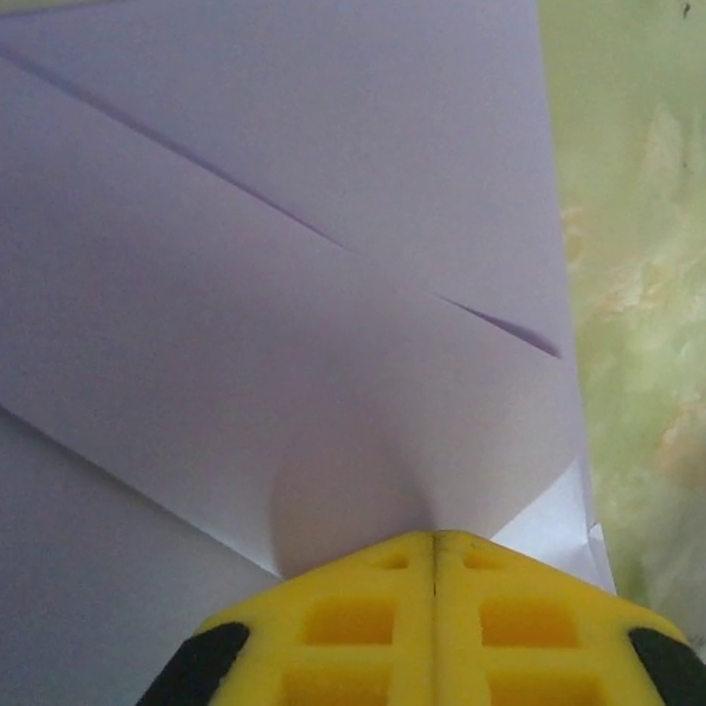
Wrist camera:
need to line the fingers up with the paper at x=243, y=274, which way, left or right?
[A] left [B] right
A
For the gripper to line up with the paper at x=243, y=274, what vertical move in the gripper's frame is needed?
[A] 1.8 in down [B] 1.8 in up
B
